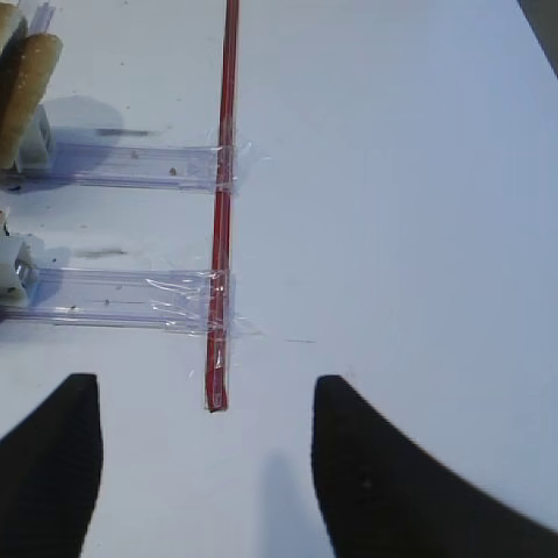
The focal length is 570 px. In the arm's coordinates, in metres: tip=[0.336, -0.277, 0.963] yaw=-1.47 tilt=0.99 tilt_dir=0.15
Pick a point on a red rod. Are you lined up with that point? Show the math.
Red rod: at (222, 209)
Spot straight below the gripper: (228, 545)
Gap right in the image ≈ 0.000 m
Gap up in the image ≈ 0.191 m
Image right, in the arm's axes = (cos(yaw), sin(yaw)) = (cos(-1.47), sin(-1.47)) = (0.101, -0.995)
Image up, in the arm's axes = (-sin(yaw), cos(yaw)) = (0.995, 0.101)
Move = gap right × image right + gap up × image up = 0.000 × (0.101, -0.995) + 0.191 × (0.995, 0.101) = (0.190, 0.019) m
Target = tip + move = (0.336, -0.277) + (0.190, 0.019) = (0.526, -0.258) m
Length of the move = √(0.190² + 0.019²) = 0.191 m
Lined up (within 0.02 m)? 0.191 ≥ 0.02, so no
